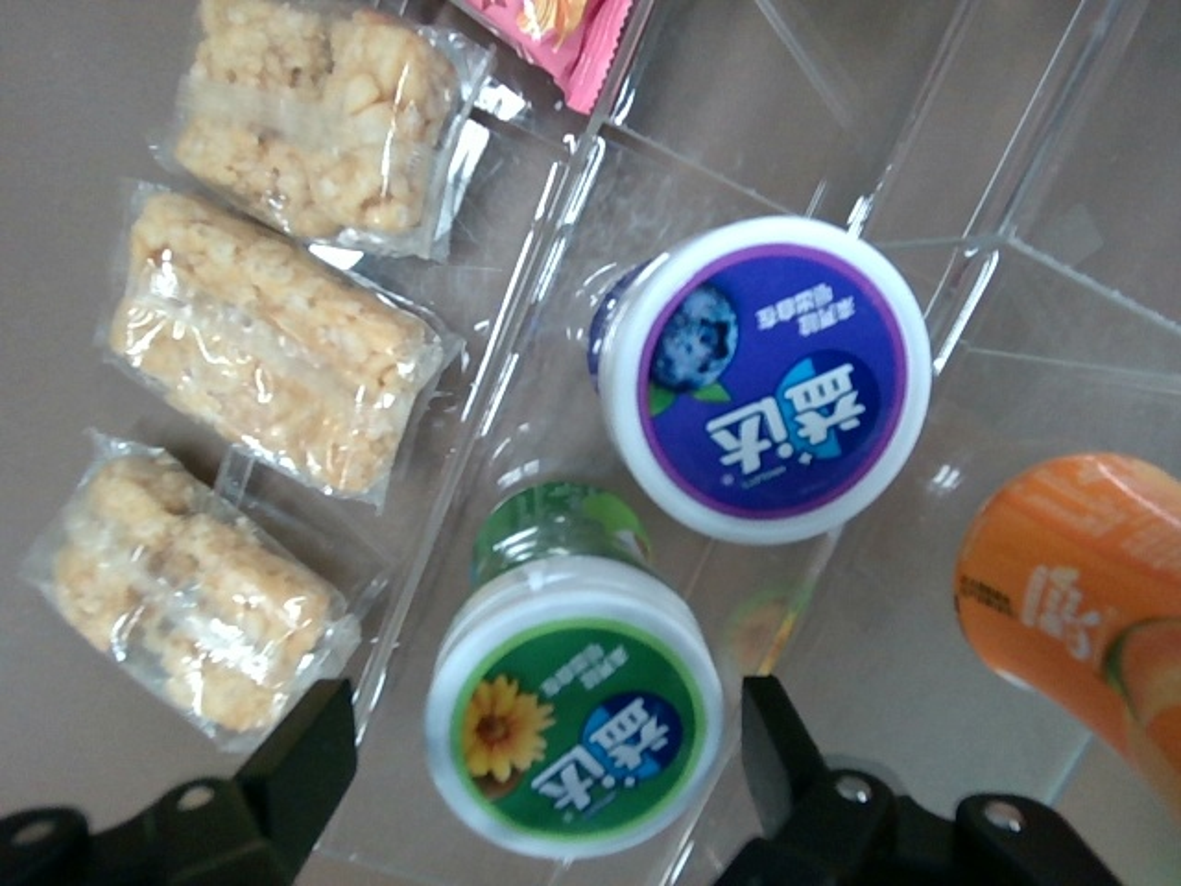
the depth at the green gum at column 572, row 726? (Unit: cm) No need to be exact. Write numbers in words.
Twelve centimetres
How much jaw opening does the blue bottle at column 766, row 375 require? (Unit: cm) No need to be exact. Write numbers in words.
Five centimetres
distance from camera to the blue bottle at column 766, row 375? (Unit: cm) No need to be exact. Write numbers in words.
Eleven centimetres
